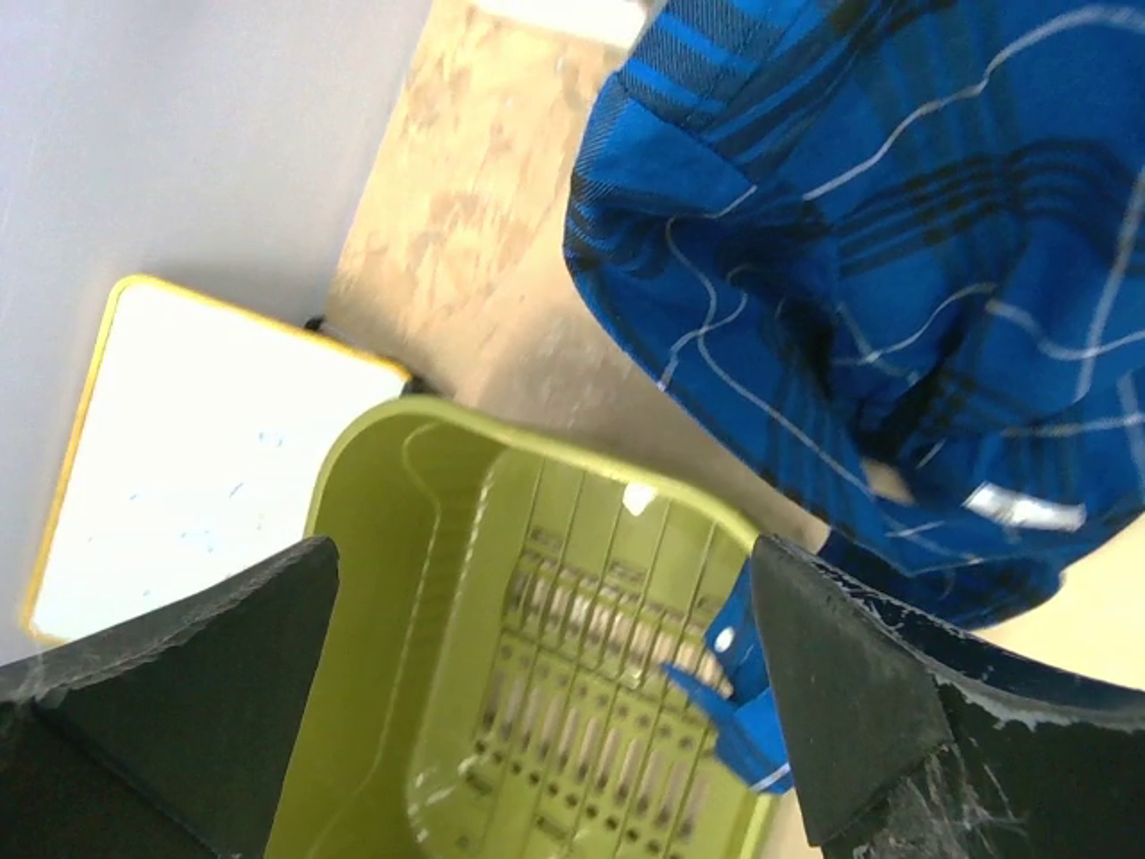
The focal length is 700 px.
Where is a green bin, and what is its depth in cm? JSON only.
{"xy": [494, 716], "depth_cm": 51.3}
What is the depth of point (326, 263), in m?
0.601
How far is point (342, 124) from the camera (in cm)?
55.6
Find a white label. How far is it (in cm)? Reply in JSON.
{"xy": [1011, 509], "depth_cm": 32.3}
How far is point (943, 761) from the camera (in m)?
0.073
